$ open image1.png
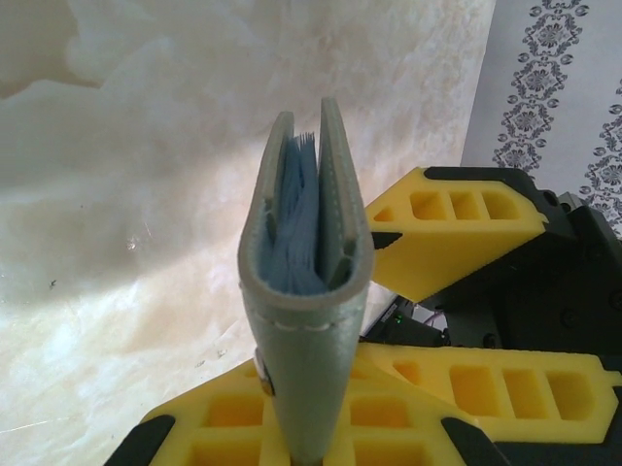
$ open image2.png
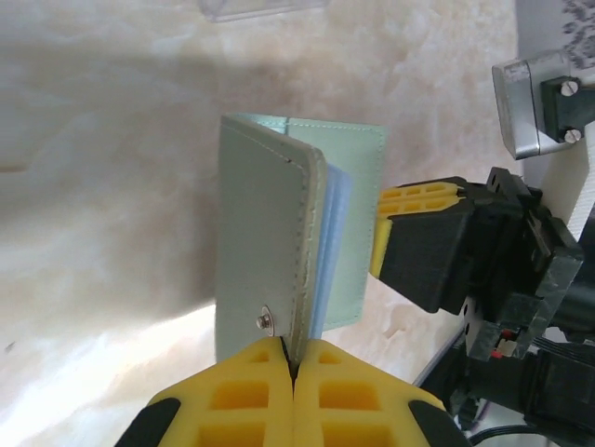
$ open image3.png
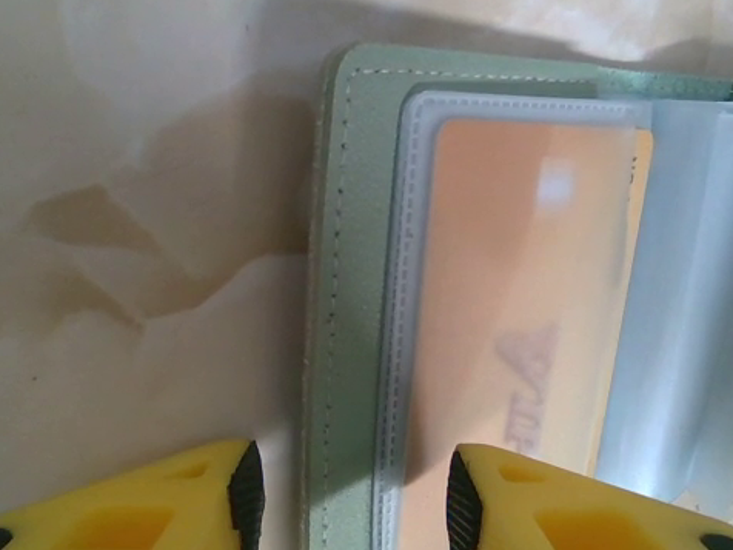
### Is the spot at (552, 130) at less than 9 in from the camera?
yes

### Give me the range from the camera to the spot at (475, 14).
Roughly 3.8 in.

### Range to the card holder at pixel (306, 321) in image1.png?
The card holder at pixel (306, 321) in image1.png sits about 1.6 in away.

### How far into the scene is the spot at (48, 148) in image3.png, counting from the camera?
2.7 in from the camera.

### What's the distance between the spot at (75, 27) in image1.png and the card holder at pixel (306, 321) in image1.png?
4.7 in or so.

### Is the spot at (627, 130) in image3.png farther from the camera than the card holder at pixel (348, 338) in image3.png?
yes

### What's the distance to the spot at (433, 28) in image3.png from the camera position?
That's 3.7 in.

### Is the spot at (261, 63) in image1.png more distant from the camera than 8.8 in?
no

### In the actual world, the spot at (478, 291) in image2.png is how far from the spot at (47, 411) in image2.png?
Approximately 7.8 in.

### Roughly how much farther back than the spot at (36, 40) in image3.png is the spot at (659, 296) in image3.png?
by 2.6 in

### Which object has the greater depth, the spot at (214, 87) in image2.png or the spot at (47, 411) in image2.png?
The spot at (214, 87) in image2.png, I'd say.

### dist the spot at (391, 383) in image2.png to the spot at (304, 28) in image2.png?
Estimated: 8.5 in.

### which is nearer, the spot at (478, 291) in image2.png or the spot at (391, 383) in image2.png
That would be the spot at (391, 383) in image2.png.

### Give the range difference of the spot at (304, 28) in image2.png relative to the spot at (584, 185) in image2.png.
Around 3.0 in, I think.

